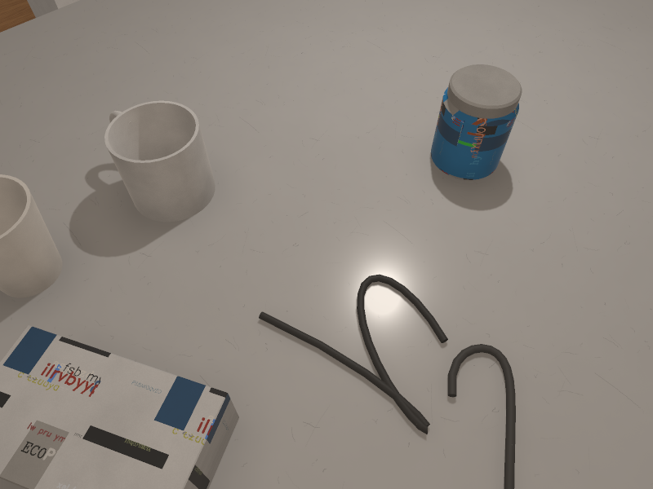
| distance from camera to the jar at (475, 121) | 18.4 inches. |
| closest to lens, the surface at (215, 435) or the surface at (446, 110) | The surface at (215, 435). |
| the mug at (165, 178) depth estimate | 17.8 inches. |
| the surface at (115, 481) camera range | 12.1 inches. |
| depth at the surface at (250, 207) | 20.1 inches. |
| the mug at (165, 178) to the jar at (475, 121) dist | 11.5 inches. |
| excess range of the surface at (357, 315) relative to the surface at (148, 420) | 4.1 inches. |
